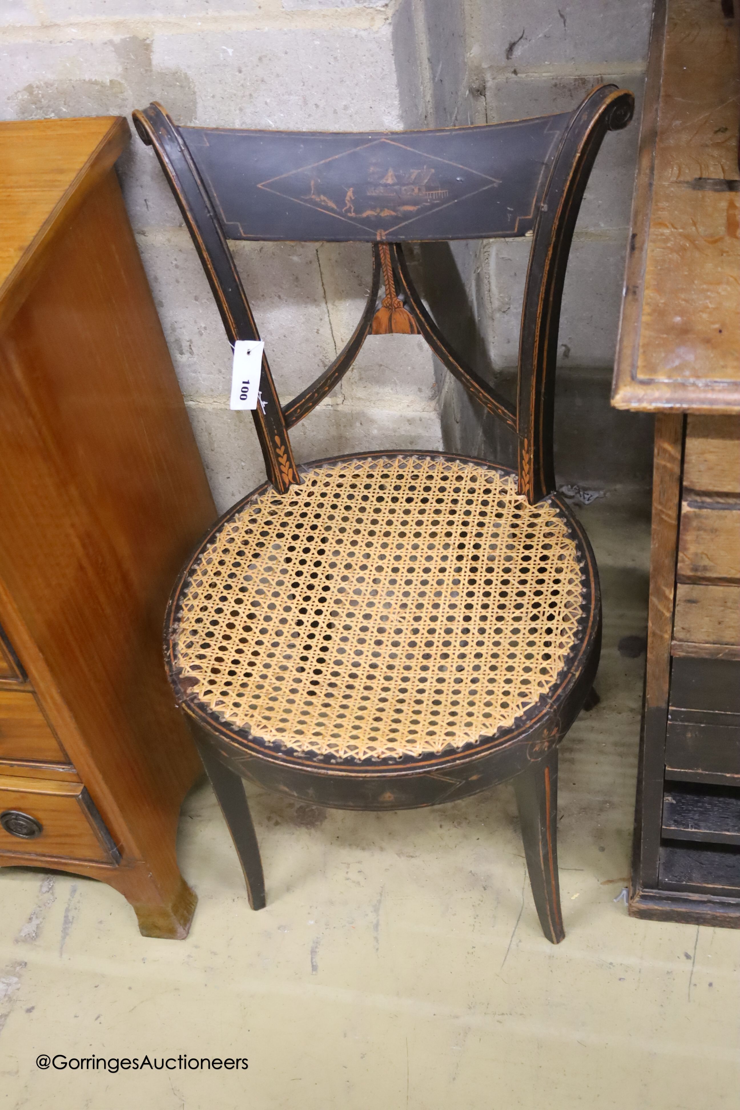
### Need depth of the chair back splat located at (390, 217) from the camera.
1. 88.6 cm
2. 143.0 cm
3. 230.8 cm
2

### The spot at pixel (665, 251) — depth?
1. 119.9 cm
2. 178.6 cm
1

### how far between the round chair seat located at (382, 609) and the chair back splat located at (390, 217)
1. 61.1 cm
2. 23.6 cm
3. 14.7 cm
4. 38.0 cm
4

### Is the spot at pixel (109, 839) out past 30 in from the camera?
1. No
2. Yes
2

